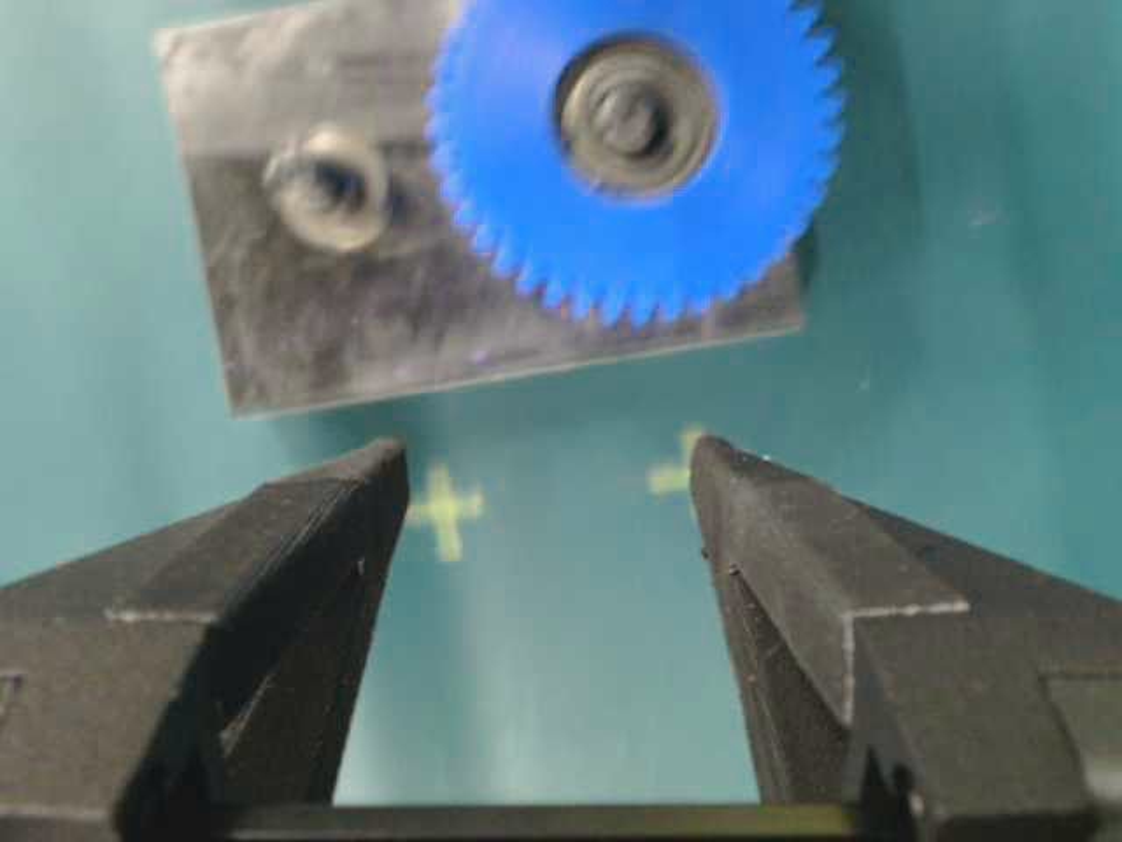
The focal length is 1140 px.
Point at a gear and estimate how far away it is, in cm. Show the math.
Pixel: (633, 149)
Edges: (435, 163), (833, 163)
Apparent size = 833 - 435 = 398 px
True size ≈ 8.0 cm
Depth = focal length * true size / apparent size = 1140 * 8.0 / 398 = 22.9 cm
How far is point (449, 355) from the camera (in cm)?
28.5
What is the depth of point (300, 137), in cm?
28.4
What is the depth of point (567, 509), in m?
0.31
